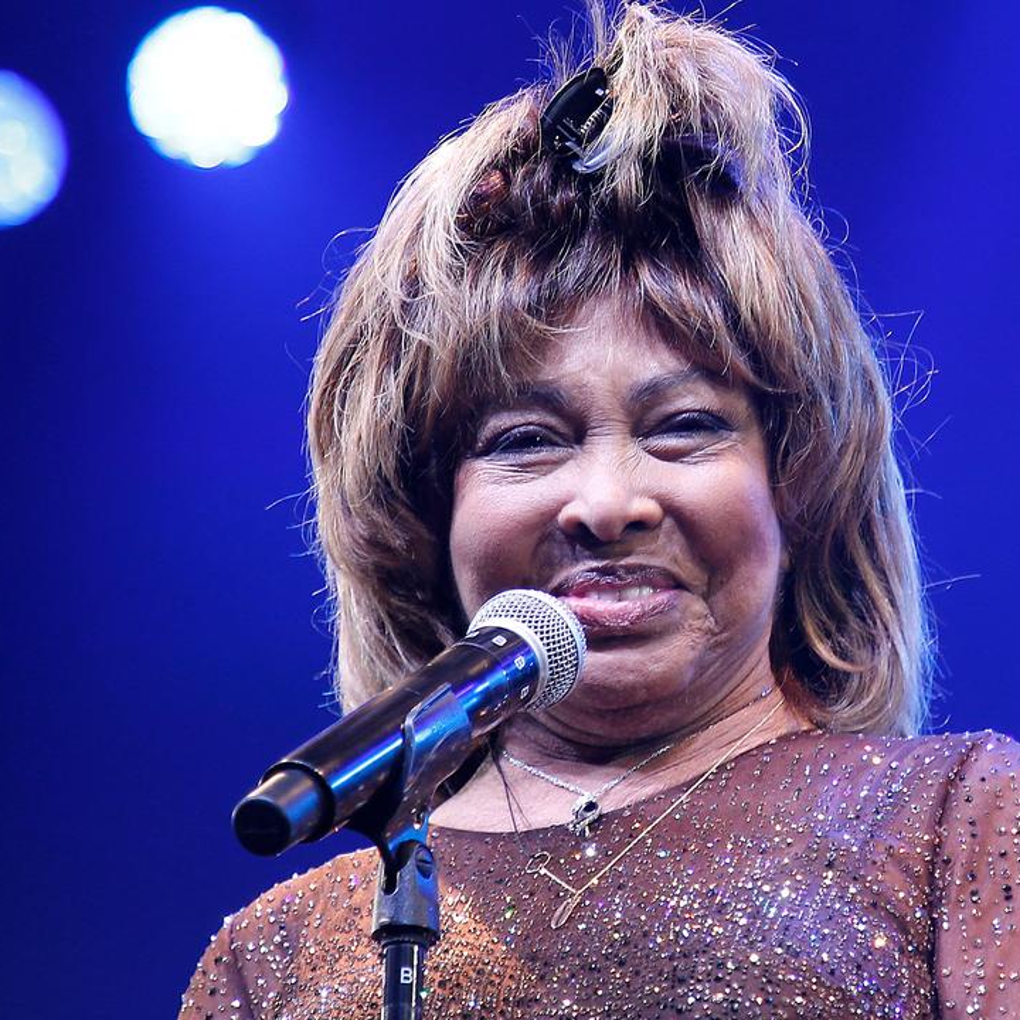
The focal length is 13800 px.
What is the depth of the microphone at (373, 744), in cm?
486.3
